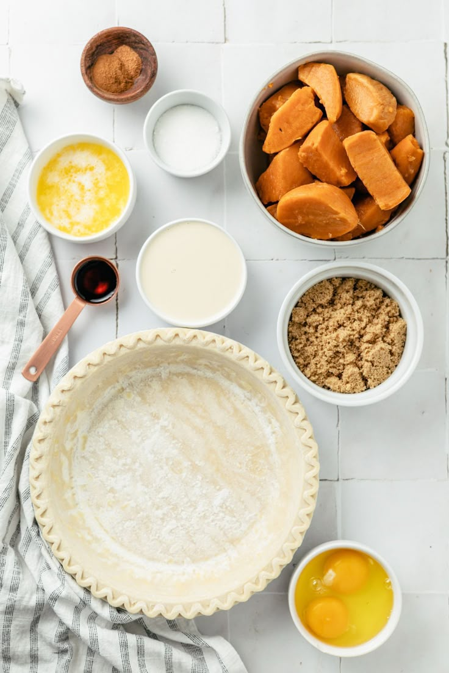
### From the camera, how far is the white bowl of brown sugar at (x=350, y=332)?
1) 153.6cm
2) 307.1cm
3) 38.4cm
4) 76.8cm
4)

### Give me the range from the camera to the copper measuring spoon.
1) 39.6cm
2) 80.4cm
3) 163.3cm
4) 19.5cm
2)

### How far from the camera would you say the unbaked pie crust at (x=173, y=472) is?
1) 334.1cm
2) 162.1cm
3) 38.2cm
4) 78.7cm
4)

### How far from the camera would you say the white bowl of egg yolk at (x=344, y=599) is?
1) 280.2cm
2) 78.8cm
3) 148.6cm
2)

### what depth is the large white bowl of sweet potato at (x=335, y=149) at
1) 36.8cm
2) 73.8cm
3) 148.1cm
4) 18.3cm
2)

### What's the distance from my viewpoint to the spot at pixel (x=152, y=279)?
1) 78.4cm
2) 48.3cm
3) 29.8cm
4) 18.3cm
1)

### Find the distance between the spot at pixel (x=212, y=33) and the camera.
1) 26.6cm
2) 81.4cm
3) 46.5cm
4) 142.5cm
2)

